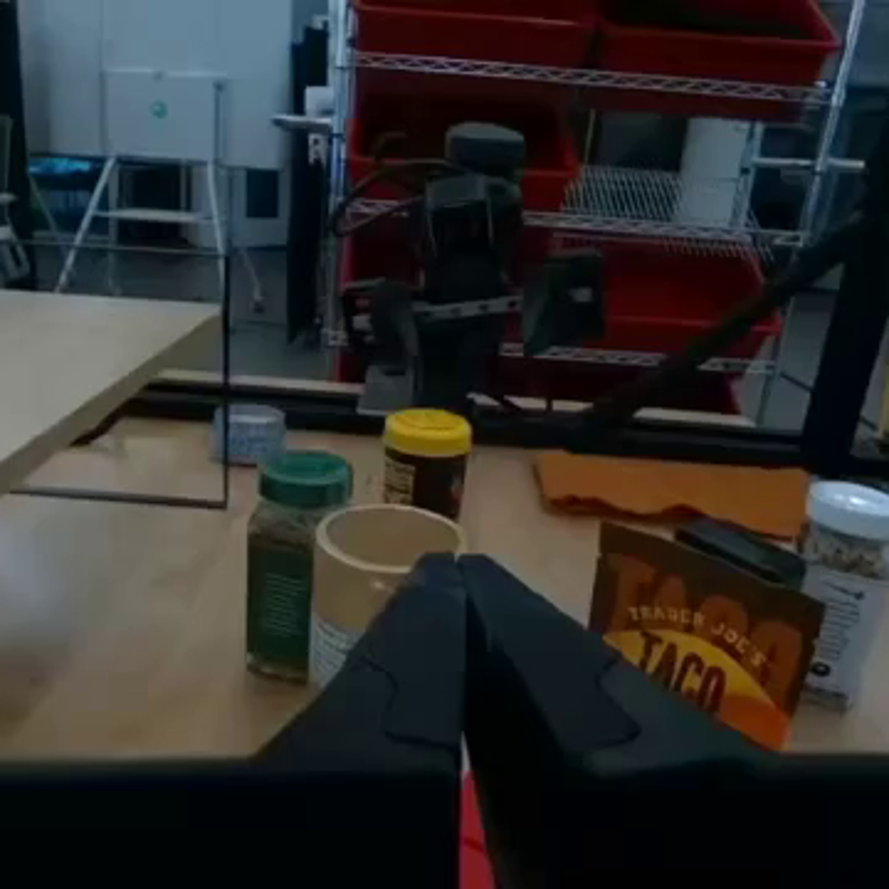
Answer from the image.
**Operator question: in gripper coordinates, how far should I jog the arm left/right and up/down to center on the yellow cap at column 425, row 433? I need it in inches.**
The alignment correction needed for the yellow cap at column 425, row 433 in the gripper's own frame is 0.2 inches to the right and 2.7 inches down.

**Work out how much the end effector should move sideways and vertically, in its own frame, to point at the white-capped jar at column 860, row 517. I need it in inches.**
The in-plane displacement from the gripper axis to the white-capped jar at column 860, row 517 amounts to 8.4 inches to the right and 4.0 inches down.

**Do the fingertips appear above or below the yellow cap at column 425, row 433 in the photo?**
The fingertips appear below the yellow cap at column 425, row 433 in the photo.

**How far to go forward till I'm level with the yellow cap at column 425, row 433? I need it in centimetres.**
Something like 27.7 centimetres.

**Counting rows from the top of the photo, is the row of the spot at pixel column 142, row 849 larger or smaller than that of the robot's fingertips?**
The row number is larger for the spot at pixel column 142, row 849.

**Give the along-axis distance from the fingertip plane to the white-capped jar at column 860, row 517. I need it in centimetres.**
Still 25.0 centimetres.

